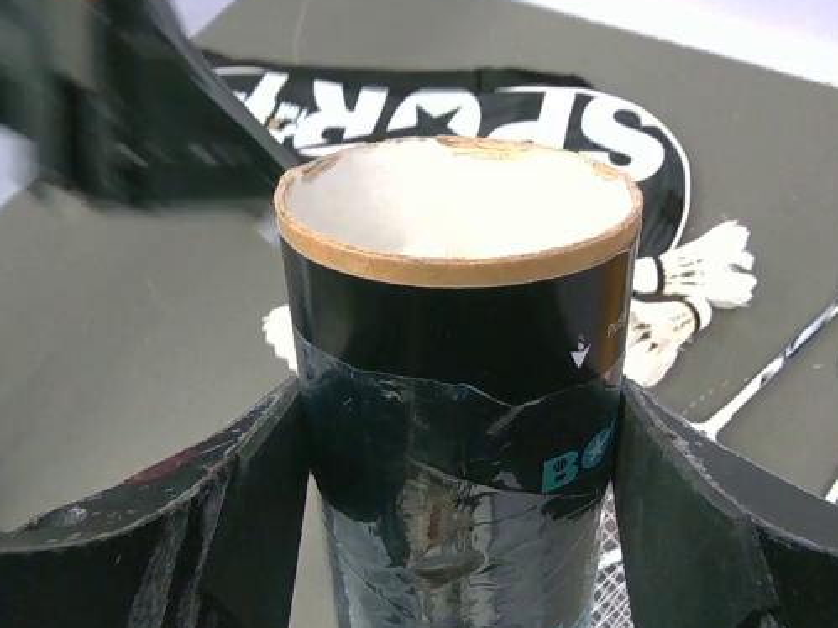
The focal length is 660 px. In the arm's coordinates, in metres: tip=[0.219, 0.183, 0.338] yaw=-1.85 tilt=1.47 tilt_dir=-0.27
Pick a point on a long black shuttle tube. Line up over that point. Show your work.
Long black shuttle tube: at (459, 314)
Spot straight below the gripper: (467, 391)
Gap right in the picture ≈ 0.007 m
Gap up in the picture ≈ -0.015 m, ignoring height (the point only appears above the landing spot because of the viewpoint)
Picture right, in the arm's axes = (cos(yaw), sin(yaw)) = (cos(-1.85), sin(-1.85)) = (-0.276, -0.961)
Picture up, in the arm's axes = (-sin(yaw), cos(yaw)) = (0.961, -0.276)
Move = gap right × picture right + gap up × picture up = 0.007 × (-0.276, -0.961) + (-0.015) × (0.961, -0.276) = (-0.016, -0.003) m
Goal = tip + move = (0.219, 0.183) + (-0.016, -0.003) = (0.203, 0.180) m
Length of the move = √((-0.016)² + (-0.003)²) = 0.016 m
Lined up before moving (within 0.02 m)? 0.016 < 0.02, so yes
